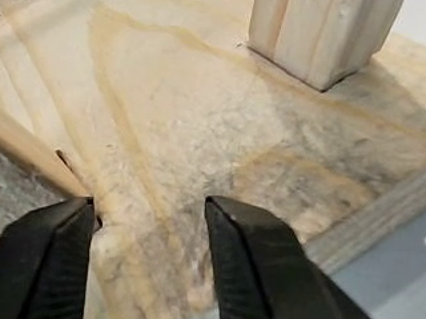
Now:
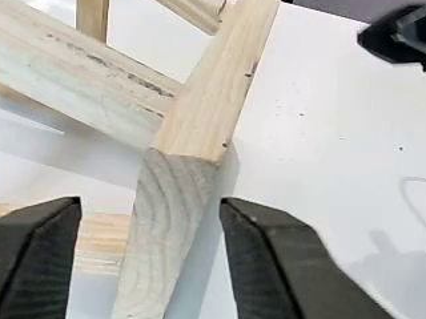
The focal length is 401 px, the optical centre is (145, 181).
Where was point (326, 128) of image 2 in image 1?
out of view
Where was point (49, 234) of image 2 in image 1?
on the gripper
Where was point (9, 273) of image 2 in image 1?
on the gripper
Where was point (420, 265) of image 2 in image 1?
out of view
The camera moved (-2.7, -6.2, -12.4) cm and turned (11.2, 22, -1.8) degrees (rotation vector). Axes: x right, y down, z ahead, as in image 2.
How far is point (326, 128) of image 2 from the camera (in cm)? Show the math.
Match in image 1: out of view, so can't triangulate
Depth by eye ≈ 39.5 cm
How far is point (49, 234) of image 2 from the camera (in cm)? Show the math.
Match in image 1: it moves with the camera, so can't triangulate
Depth by eye ≈ 7.8 cm
